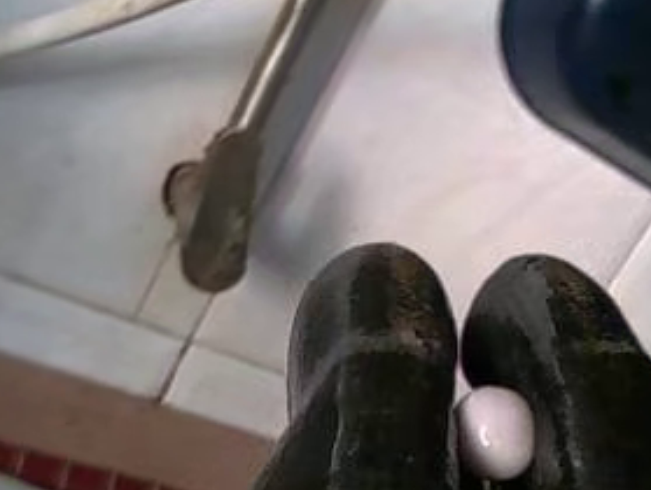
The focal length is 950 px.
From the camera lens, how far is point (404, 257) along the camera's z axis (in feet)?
0.32

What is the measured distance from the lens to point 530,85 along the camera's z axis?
42.4 cm

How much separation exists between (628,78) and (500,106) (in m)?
0.07

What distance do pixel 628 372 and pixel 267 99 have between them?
0.33 m

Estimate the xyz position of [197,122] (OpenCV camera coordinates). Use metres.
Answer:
(-0.056, -0.054, 0.418)

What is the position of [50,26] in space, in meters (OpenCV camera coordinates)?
(-0.102, -0.082, 0.358)

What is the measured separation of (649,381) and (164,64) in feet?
1.17

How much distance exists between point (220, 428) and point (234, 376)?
28 mm

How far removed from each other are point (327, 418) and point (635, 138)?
377mm

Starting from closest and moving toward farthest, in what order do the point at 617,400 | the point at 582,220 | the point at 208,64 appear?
the point at 617,400 → the point at 208,64 → the point at 582,220

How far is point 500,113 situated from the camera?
0.44 meters

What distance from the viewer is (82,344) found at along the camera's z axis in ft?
1.50

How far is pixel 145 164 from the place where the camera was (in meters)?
0.42

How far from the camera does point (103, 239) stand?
436 mm

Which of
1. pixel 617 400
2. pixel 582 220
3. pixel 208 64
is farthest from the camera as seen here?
pixel 582 220

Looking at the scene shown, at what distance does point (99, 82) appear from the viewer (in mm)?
405

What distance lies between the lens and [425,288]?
0.302 feet

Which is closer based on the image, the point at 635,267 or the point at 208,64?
the point at 208,64

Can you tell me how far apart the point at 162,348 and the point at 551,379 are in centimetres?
40.7

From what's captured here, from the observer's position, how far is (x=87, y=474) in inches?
16.04

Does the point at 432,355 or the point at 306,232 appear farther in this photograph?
the point at 306,232

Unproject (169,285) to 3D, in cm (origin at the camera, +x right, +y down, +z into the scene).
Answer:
(-7.3, 1.9, 45.2)

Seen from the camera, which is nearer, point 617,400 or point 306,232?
point 617,400
